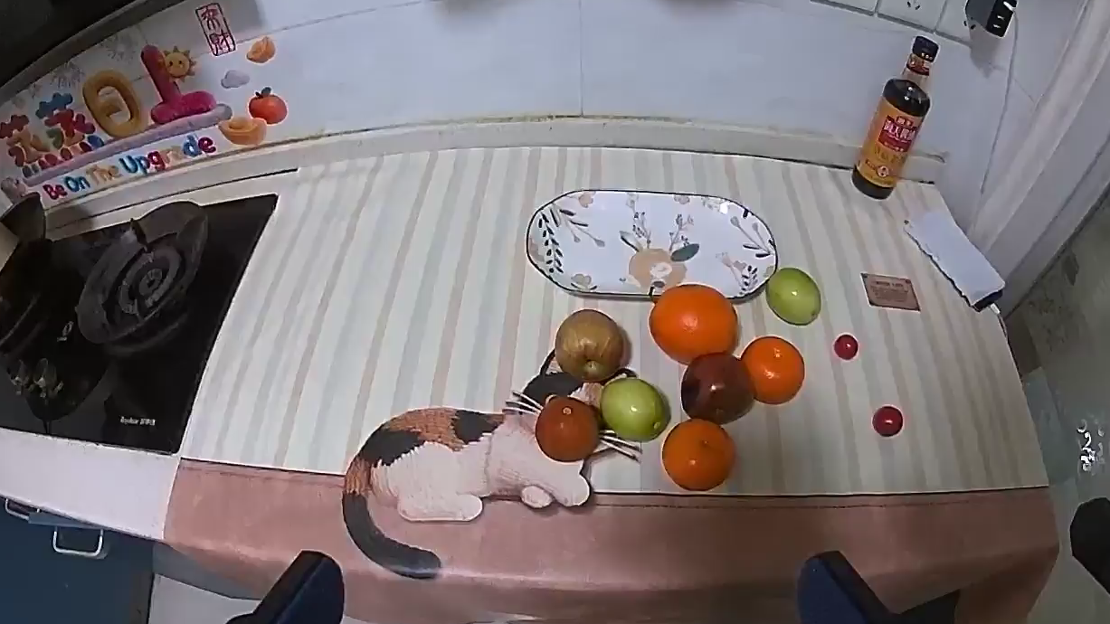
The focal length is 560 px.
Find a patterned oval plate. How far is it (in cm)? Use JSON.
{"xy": [596, 241], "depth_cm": 60.8}
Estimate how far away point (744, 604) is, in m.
0.472
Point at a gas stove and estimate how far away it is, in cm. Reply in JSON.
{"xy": [103, 352], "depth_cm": 56.5}
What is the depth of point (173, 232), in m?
0.626
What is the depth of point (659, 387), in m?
0.529
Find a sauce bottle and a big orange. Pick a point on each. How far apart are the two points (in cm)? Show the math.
Sauce bottle: pixel (903, 110), depth ~ 52.5 cm
Big orange: pixel (691, 319), depth ~ 49.3 cm
Gap in the image plane ~ 41.0 cm
Depth gap = 52.5 - 49.3 = 3.2 cm
Total distance = sqrt(gap in the image plane**2 + depth gap**2) = sqrt(41.0**2 + 3.2**2) = 41.1 cm
